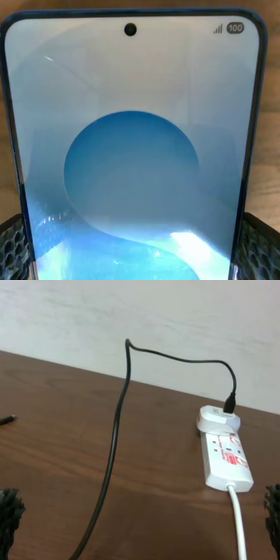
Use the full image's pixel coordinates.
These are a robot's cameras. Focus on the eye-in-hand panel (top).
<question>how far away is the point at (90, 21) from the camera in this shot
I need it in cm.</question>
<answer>6.9</answer>
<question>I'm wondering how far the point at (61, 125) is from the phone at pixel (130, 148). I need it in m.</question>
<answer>0.023</answer>
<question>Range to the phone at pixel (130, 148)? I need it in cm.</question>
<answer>8.1</answer>
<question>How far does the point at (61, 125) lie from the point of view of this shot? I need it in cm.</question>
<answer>7.8</answer>
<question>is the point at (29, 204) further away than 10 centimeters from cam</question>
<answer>Nope.</answer>
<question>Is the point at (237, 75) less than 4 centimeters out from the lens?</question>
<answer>Nope.</answer>
